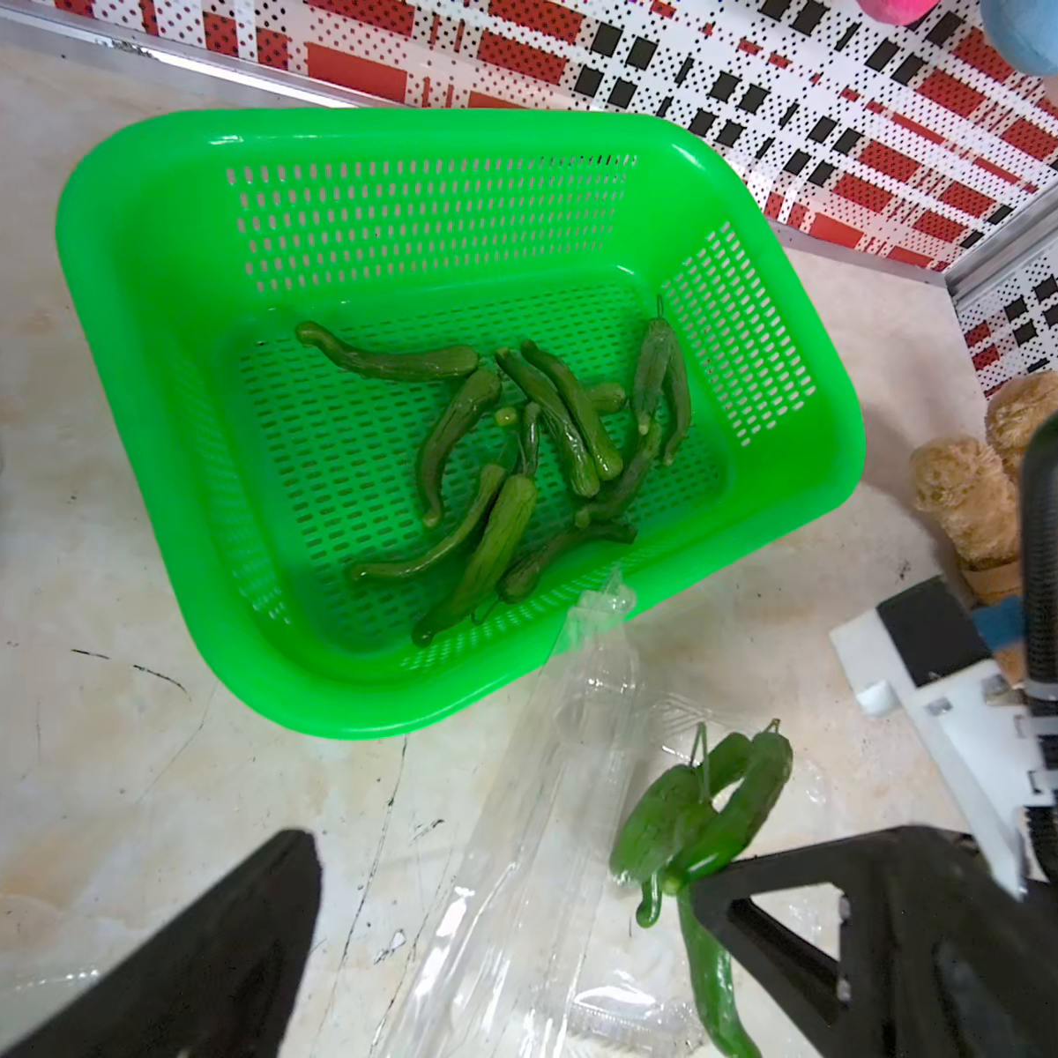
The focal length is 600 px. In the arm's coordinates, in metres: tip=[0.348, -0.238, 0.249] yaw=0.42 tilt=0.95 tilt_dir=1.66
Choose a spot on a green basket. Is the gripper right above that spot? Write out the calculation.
Green basket: at (429, 229)
Spot straight below the gripper: (400, 819)
Gap right in the picture ~ -0.029 m (measured parallel to the ground, though from here the point appears right of the landing spot)
Gap up in the picture ~ 0.302 m
Picture right, in the arm's axes = (cos(yaw), sin(yaw)) = (cos(0.42), sin(0.42)) = (0.913, 0.408)
Picture up, in the arm's axes = (-sin(yaw), cos(yaw)) = (-0.408, 0.913)
Move = gap right * picture right + gap up * picture up = -0.029 * (0.913, 0.408) + 0.302 * (-0.408, 0.913) = (-0.150, 0.264) m
New position = tip + move = (0.348, -0.238) + (-0.150, 0.264) = (0.198, 0.026) m
Length of the move = sqrt((-0.150)**2 + 0.264**2) = 0.304 m
Lined up (within 0.02 m)? 0.304 >= 0.02, so no
